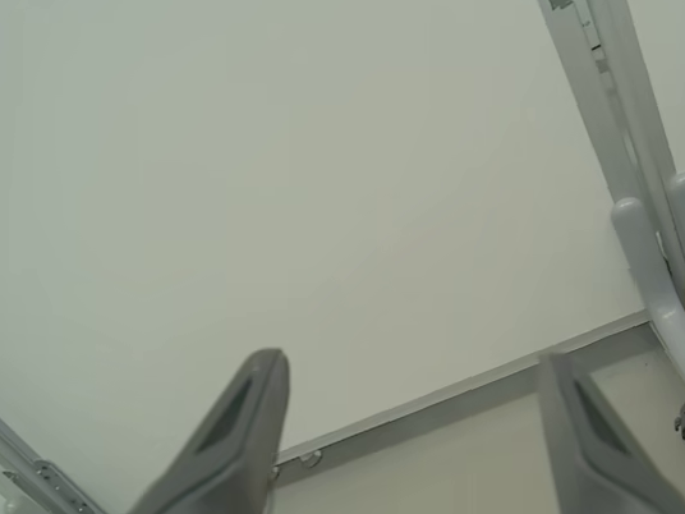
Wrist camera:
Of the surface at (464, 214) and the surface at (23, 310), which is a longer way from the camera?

the surface at (23, 310)

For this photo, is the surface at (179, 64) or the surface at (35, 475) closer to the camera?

the surface at (179, 64)

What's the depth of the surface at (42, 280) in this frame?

87.7 cm

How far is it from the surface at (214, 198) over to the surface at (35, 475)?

58.5 cm

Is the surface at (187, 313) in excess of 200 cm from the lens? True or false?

false

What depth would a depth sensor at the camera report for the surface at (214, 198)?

79.6 cm

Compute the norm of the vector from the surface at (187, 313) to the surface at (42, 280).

19.8 cm

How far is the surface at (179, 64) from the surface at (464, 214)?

36.7 cm

